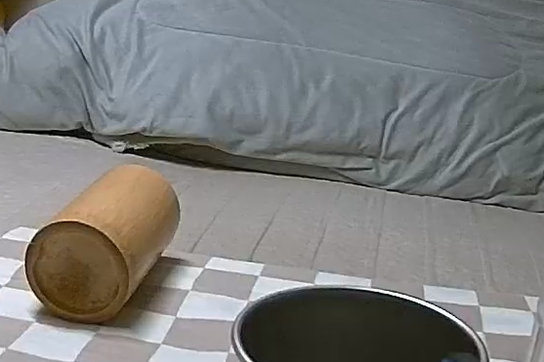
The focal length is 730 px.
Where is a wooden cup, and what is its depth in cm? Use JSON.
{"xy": [85, 262], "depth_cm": 44.5}
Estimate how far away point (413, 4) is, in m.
1.23
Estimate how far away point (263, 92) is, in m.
1.11
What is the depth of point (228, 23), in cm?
117.9
